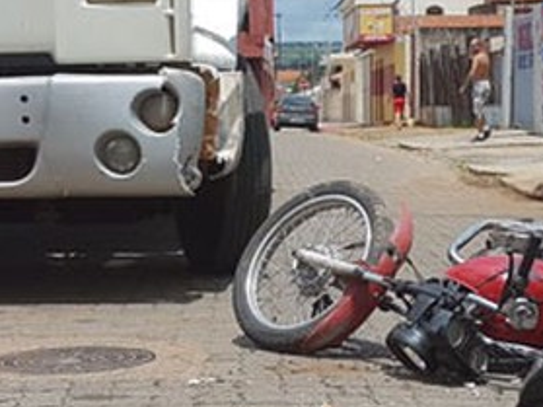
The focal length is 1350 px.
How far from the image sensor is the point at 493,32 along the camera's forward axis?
46.7m

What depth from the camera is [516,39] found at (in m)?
30.9

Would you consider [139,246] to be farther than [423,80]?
No

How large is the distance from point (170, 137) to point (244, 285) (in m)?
0.84

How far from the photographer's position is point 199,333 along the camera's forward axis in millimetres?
6126

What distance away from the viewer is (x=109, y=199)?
6909 millimetres

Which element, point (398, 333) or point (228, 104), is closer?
point (398, 333)

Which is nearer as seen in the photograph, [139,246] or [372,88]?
[139,246]

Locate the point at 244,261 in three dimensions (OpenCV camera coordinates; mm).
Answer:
(-118, 254, 5914)

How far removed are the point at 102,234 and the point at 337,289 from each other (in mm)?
5087

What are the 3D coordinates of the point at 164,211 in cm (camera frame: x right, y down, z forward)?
(-59, 4, 752)

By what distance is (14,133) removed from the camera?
621 cm

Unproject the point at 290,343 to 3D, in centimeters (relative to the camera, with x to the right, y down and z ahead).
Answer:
(8, 57, 551)

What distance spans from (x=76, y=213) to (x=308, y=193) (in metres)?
1.72

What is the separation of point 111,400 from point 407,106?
44628mm

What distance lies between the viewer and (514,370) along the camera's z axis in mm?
5114

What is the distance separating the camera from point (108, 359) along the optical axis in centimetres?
558

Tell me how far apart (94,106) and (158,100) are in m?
0.30

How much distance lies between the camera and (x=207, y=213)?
758 centimetres

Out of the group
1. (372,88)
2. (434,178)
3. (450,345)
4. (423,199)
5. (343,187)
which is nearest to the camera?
(450,345)

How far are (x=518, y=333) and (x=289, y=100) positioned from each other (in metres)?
47.2

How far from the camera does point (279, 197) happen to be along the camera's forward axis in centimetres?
1383

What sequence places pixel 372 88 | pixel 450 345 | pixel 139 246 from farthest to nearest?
pixel 372 88 → pixel 139 246 → pixel 450 345
